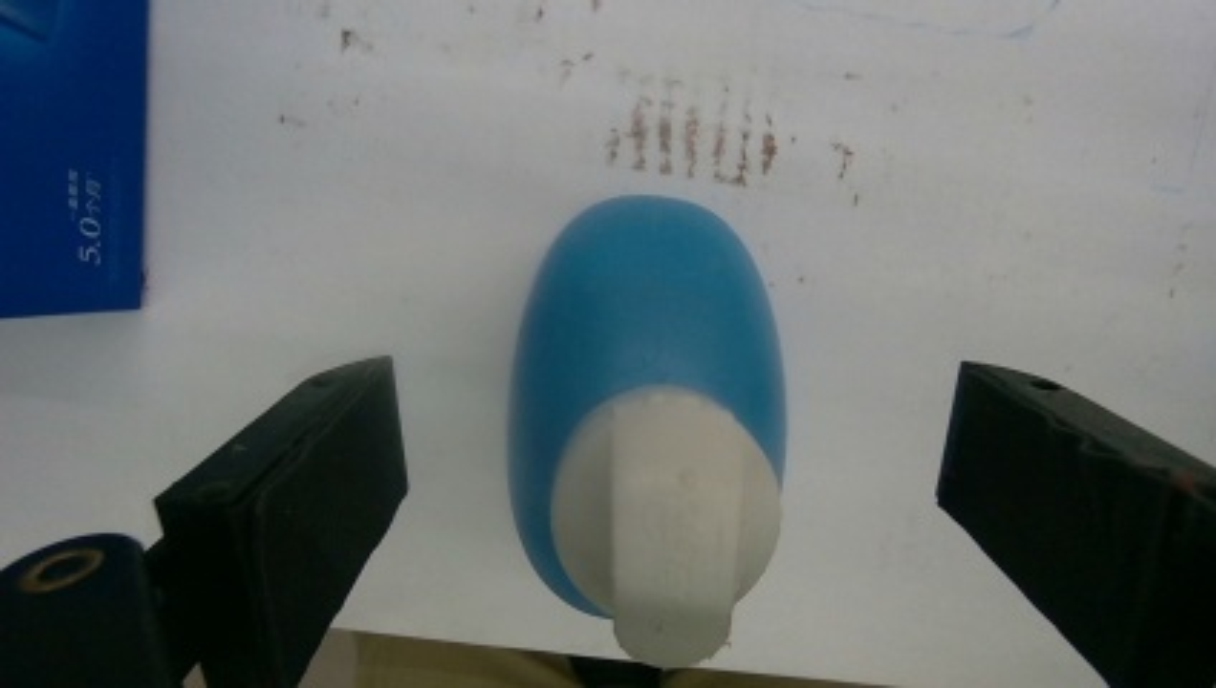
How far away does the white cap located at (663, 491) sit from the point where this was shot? 80 millimetres
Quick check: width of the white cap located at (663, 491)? 31 millimetres
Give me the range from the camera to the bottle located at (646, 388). 96 millimetres
